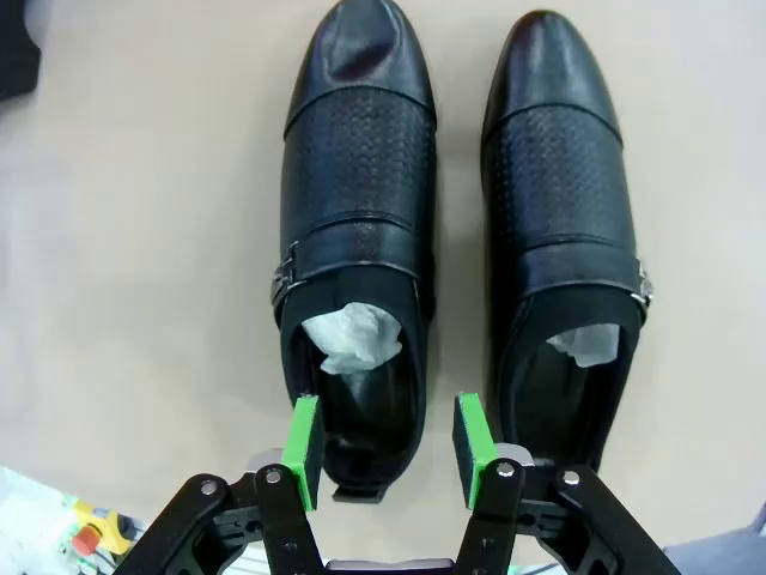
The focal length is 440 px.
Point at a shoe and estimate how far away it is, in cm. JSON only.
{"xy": [360, 132], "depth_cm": 20.1}
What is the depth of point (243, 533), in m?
0.098
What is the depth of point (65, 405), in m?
0.321
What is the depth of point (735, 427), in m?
0.281
